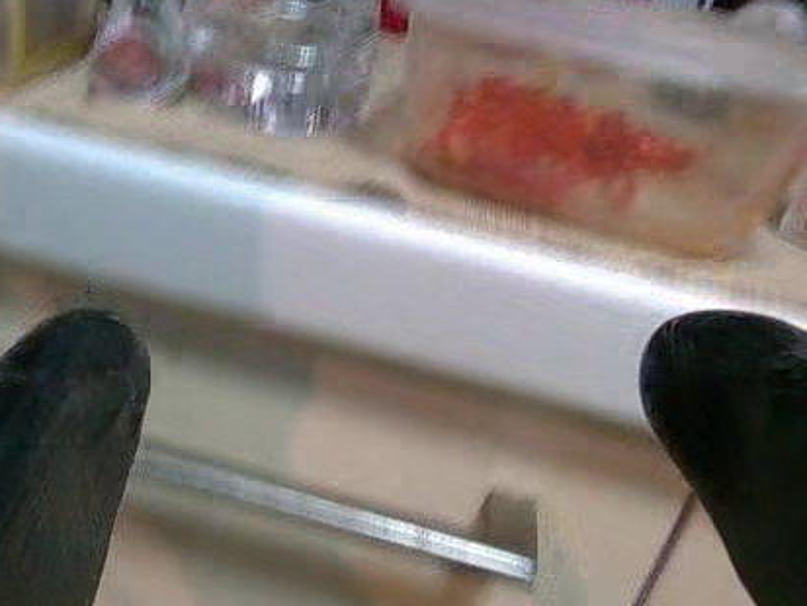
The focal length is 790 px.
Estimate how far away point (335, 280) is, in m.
0.197
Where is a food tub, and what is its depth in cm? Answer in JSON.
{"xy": [587, 106], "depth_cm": 19.2}
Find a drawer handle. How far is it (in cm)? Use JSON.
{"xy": [501, 546], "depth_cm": 21.9}
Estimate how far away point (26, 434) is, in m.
0.067
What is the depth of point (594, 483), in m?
0.212
